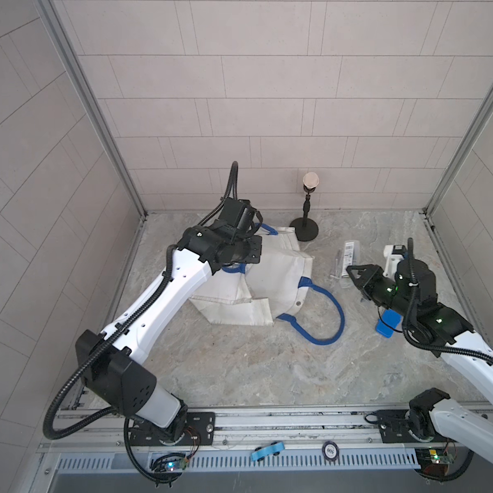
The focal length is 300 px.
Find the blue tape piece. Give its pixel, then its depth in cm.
(278, 447), 69.9 cm
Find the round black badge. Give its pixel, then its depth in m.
(330, 449), 0.712 m
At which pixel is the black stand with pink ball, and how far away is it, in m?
(310, 180), 0.948 m
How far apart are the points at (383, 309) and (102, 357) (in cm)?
79.4
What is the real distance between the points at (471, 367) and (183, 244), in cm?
51.2
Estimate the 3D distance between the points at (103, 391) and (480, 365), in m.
0.577
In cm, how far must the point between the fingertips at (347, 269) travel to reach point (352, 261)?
2.5
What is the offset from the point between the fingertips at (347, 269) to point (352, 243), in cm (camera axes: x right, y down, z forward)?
2.1, -6.4, 3.3
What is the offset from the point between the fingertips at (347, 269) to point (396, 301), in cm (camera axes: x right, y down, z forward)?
6.6, 5.1, -14.4
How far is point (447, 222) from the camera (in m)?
1.137
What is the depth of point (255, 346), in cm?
87.5
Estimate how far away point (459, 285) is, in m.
1.057
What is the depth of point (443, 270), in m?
1.050
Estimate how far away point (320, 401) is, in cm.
78.8
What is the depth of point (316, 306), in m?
0.963
